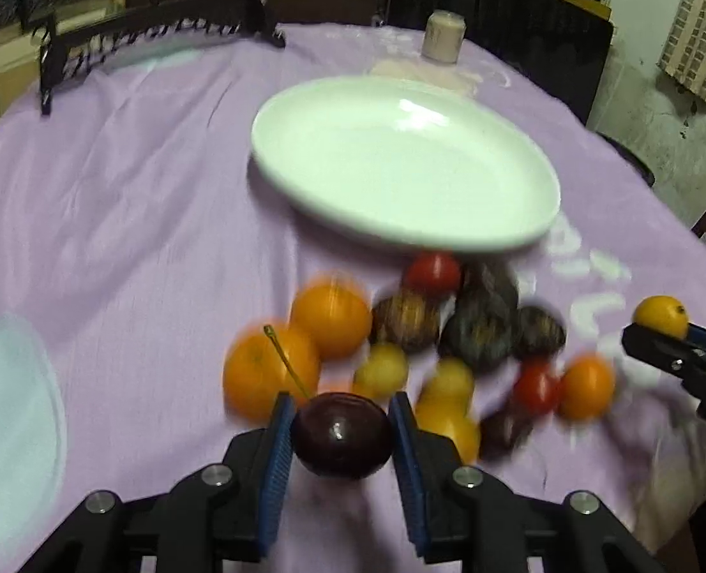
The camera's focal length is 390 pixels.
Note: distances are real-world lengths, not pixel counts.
Work out how far the spot at pixel (608, 355) is from the spot at pixel (145, 175). 36.7 cm
Is it the spot at pixel (523, 469) or the spot at pixel (233, 505) that's farther from the camera? The spot at pixel (523, 469)
Which is nearer to the camera, would you say: the spot at pixel (593, 59) or the spot at pixel (333, 319)? The spot at pixel (333, 319)
Let me know the depth of the spot at pixel (145, 175). 27.2 cm
How much is the distance from the spot at pixel (593, 59) to the spot at pixel (233, 505)? 181.5 cm
How far is the spot at pixel (454, 392) from me, looking through this camera? 17.4 cm
Say the depth of the spot at pixel (608, 355). 22.5 cm
